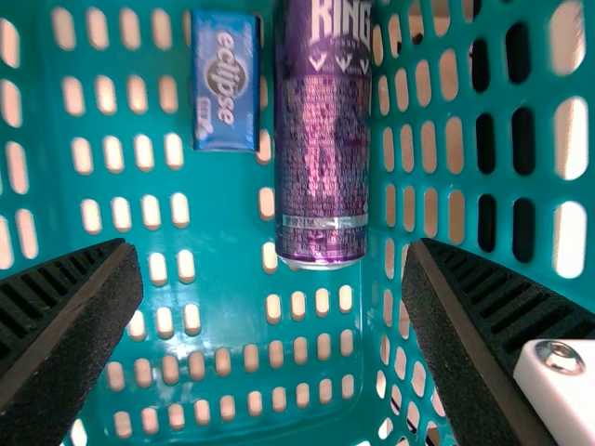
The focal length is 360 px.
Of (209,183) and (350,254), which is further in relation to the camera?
(209,183)

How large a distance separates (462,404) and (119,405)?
9.84 inches

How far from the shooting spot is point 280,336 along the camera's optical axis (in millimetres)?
262

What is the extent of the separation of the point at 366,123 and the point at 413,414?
17.9 cm

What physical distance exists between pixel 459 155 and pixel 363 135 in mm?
53

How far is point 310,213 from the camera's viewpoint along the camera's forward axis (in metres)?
0.200

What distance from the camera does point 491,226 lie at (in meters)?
0.156

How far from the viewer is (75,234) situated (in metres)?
0.224

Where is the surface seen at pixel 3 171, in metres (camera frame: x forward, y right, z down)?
(0.177, -0.145, -0.023)

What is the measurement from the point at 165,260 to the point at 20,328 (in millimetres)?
166

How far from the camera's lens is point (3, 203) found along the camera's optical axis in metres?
0.175

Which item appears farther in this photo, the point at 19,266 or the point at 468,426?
the point at 19,266

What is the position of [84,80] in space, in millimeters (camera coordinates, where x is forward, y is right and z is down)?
(214, -127, -82)

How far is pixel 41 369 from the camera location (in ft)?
0.221

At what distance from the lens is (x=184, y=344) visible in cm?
25.0

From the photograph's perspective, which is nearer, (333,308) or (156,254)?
(156,254)

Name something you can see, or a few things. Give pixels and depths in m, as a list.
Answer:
- blue box (226, 84): 0.209 m
- purple can (323, 167): 0.196 m
- basket (224, 190): 0.240 m

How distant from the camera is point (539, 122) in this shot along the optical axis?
0.128 metres
